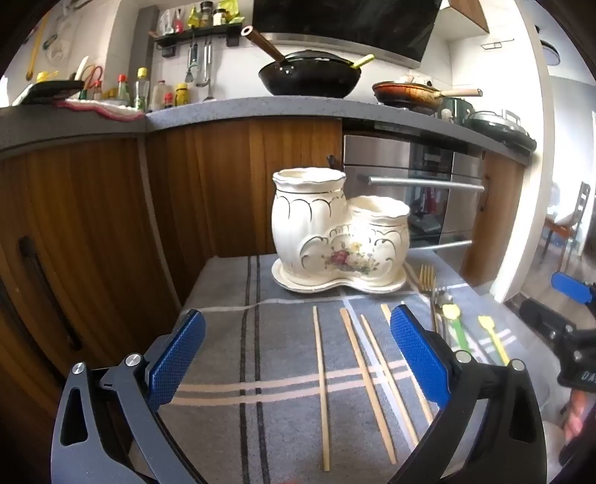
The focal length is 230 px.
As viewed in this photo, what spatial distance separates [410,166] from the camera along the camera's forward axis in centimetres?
56.2

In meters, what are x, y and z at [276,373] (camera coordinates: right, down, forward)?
(-0.021, 0.121, 0.193)

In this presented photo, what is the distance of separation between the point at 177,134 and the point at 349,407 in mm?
561

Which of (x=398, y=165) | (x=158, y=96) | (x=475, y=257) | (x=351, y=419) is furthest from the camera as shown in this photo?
(x=475, y=257)

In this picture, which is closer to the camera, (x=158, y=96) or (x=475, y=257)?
(x=158, y=96)

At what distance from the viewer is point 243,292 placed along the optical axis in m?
0.306

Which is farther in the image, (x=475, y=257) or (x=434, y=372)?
(x=475, y=257)

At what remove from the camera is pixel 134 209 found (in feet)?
1.296

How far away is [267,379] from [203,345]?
0.269 feet

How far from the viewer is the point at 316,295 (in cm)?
30.2

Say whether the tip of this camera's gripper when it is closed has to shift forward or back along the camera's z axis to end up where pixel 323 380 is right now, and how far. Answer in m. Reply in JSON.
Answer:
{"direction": "forward", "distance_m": 0.055}

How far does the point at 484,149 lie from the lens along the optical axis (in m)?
0.579

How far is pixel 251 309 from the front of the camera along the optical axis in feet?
0.901

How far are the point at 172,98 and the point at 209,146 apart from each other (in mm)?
541

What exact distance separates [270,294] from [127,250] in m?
0.310

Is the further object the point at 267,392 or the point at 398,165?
the point at 398,165

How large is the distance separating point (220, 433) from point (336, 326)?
0.171 m

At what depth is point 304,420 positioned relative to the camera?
148 mm

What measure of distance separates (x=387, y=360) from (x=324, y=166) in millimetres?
444

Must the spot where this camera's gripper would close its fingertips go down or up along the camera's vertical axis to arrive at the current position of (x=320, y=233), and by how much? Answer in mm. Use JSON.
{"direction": "up", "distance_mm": 48}

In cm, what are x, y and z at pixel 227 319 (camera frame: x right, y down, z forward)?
(-8.5, 8.8, 25.7)

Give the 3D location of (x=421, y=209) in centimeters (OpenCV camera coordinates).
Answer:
(37.9, -11.3, 63.2)

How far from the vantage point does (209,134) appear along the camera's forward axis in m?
0.435

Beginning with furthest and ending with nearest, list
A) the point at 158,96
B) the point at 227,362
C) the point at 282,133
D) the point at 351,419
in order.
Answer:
the point at 158,96 → the point at 282,133 → the point at 227,362 → the point at 351,419

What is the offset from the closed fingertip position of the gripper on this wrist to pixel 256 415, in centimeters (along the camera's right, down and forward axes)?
(-3.4, 10.7, 2.1)

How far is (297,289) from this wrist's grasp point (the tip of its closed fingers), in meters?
0.151

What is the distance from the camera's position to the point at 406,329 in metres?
0.092
